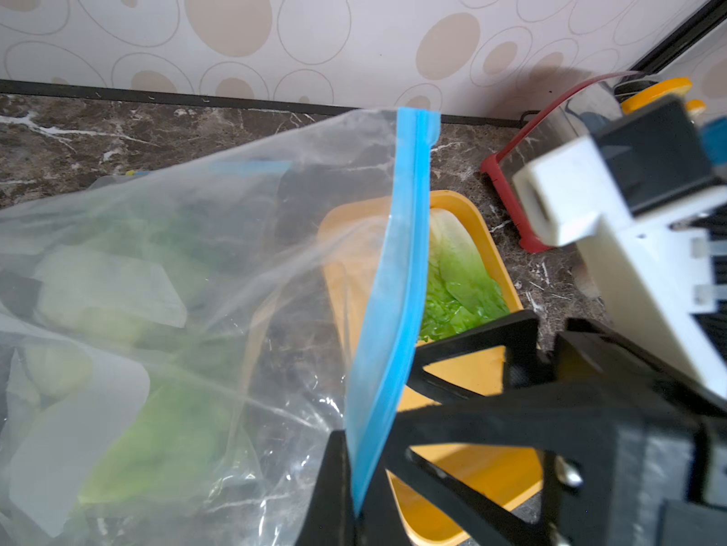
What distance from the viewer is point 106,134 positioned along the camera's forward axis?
0.38 metres

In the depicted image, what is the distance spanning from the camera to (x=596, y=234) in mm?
111

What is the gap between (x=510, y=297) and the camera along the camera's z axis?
41.6cm

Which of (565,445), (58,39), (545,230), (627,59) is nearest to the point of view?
(565,445)

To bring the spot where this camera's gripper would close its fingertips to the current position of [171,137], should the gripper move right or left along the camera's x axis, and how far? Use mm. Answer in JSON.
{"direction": "left", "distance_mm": 259}

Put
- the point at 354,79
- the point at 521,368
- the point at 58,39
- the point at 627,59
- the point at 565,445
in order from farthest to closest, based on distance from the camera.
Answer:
the point at 627,59 > the point at 354,79 > the point at 58,39 > the point at 521,368 > the point at 565,445

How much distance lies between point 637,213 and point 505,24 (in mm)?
542

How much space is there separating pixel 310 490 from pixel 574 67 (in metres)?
0.79

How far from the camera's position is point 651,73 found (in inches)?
24.34

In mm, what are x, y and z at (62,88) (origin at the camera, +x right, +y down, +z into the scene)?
(-399, -229, 385)

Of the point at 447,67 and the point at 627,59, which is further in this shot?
the point at 627,59

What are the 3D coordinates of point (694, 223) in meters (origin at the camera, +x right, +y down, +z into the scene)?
(0.107, -0.015, 0.103)

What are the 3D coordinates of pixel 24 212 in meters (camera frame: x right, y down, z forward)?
(-0.372, -0.063, 0.317)

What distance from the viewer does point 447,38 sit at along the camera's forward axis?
49.0 centimetres

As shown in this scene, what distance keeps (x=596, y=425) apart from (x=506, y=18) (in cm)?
59.5

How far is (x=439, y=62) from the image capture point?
52.5cm

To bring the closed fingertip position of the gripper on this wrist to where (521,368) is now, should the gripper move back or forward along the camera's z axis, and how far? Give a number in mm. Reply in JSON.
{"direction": "forward", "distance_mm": 69}

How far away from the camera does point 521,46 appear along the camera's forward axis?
537mm

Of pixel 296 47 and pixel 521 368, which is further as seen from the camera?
pixel 296 47

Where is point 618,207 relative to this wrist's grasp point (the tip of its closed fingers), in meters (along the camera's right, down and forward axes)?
(0.087, -0.070, 0.008)

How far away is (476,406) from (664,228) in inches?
3.21

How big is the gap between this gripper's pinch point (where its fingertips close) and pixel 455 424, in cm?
3.6

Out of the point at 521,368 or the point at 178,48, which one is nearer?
the point at 521,368

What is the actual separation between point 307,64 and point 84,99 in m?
0.30

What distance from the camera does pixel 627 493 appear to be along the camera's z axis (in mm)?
81

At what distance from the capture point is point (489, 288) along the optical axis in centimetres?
37.2

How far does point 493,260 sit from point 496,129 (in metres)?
0.34
